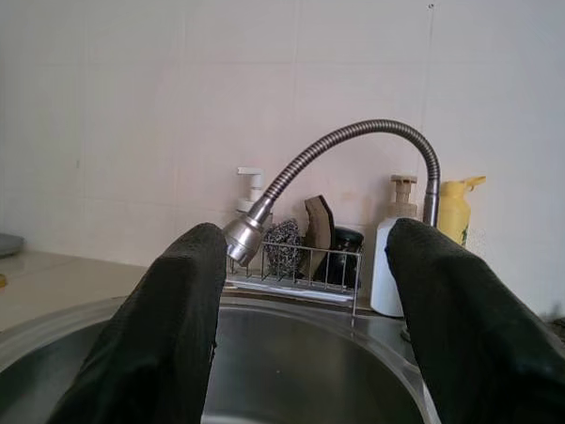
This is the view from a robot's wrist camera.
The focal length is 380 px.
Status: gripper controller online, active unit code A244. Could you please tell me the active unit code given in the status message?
The active unit code is A244.

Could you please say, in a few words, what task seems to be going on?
Possibly reaching towards the sink area.

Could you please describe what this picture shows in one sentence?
A dark two-fingered gripper is held over a round metal sink with a flexible metal faucet, a wire rack of cleaning items and some pump bottles against a pale tiled wall.

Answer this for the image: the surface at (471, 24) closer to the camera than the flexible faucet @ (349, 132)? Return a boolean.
False

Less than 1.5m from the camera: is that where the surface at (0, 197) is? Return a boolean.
True

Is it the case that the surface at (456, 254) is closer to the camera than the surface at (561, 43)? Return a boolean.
True

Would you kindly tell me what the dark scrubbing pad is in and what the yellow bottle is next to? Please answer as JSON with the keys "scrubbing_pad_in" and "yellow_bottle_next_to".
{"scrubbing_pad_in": "wire rack", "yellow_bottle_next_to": "white pump bottle"}

